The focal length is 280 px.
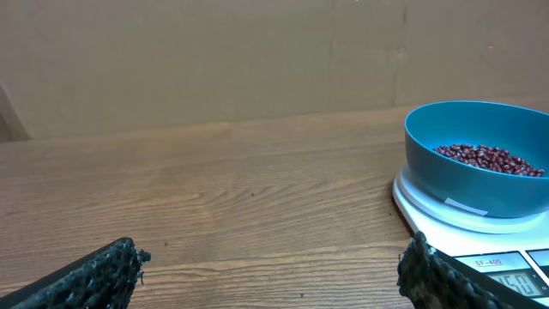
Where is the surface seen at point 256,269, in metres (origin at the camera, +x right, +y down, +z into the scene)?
(-0.019, 0.115, 0.281)

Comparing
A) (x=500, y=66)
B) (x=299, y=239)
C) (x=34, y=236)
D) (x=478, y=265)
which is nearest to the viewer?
(x=478, y=265)

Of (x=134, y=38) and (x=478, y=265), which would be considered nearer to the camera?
(x=478, y=265)

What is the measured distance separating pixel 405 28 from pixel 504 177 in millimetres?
428

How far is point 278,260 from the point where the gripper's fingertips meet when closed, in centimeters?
20.7

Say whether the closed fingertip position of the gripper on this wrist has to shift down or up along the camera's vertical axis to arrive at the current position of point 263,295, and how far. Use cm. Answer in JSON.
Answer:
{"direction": "down", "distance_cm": 9.6}

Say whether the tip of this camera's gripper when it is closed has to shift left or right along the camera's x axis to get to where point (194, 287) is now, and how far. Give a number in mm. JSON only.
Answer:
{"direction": "left", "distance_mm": 78}

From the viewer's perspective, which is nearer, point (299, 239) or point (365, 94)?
point (299, 239)

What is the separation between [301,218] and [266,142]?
20.4 cm

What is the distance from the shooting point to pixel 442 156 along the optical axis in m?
0.25

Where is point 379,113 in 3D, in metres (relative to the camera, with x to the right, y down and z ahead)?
(0.219, -0.088, 0.587)

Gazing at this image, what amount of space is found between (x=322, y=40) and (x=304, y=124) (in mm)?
169

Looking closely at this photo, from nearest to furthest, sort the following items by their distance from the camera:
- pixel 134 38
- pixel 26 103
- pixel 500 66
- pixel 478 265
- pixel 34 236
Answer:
1. pixel 478 265
2. pixel 34 236
3. pixel 134 38
4. pixel 26 103
5. pixel 500 66

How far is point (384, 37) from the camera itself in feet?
1.82

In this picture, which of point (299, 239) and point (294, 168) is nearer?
point (299, 239)

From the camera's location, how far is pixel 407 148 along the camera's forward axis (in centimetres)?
30.2

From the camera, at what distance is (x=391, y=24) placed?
0.54 m

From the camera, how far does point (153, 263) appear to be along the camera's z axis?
0.971 feet

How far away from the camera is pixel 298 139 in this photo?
0.51 metres

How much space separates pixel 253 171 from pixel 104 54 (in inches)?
14.96

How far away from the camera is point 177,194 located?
1.296 ft

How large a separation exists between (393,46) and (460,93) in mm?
205

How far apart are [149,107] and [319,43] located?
376 millimetres

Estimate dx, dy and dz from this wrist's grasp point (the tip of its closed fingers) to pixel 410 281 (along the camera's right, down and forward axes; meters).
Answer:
(0.047, 0.010, 0.000)

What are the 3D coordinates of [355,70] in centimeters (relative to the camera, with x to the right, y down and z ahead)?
(16.7, -17.8, 58.3)

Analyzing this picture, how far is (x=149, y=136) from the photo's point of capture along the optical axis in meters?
0.57

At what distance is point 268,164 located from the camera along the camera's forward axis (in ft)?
1.47
